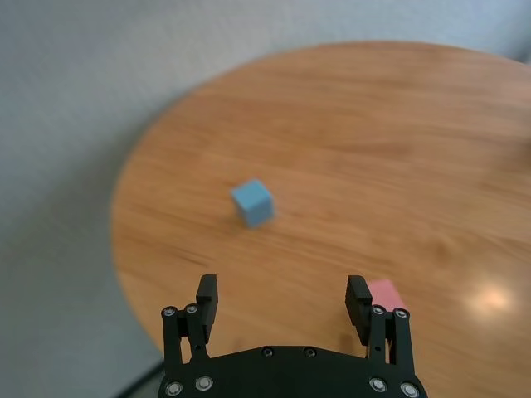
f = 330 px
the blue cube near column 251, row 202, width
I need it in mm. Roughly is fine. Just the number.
36

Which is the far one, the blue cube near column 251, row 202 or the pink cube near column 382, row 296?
blue cube

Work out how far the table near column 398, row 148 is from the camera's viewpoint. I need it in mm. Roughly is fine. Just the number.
376

